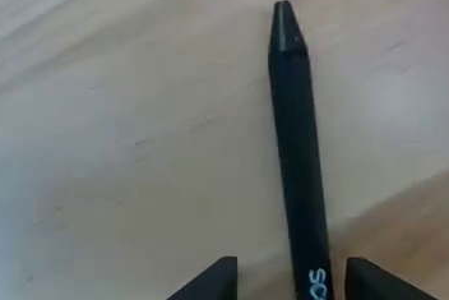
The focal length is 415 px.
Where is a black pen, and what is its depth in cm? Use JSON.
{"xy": [299, 165], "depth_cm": 10.2}
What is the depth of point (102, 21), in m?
0.094
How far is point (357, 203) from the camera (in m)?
0.107
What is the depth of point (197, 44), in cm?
9.6
